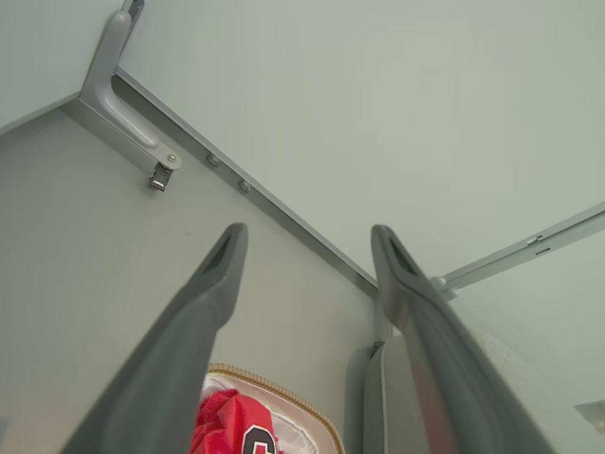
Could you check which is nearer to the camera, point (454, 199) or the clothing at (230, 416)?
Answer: That would be the clothing at (230, 416).
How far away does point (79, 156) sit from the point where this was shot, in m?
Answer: I'd estimate 0.523 metres.
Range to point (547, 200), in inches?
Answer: I'd say 25.7 inches.
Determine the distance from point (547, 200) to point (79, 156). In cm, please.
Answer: About 92.1 centimetres, straight-line.
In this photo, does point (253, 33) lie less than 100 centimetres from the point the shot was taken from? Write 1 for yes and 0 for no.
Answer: 1
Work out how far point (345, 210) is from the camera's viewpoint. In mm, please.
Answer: I'd estimate 741 millimetres.
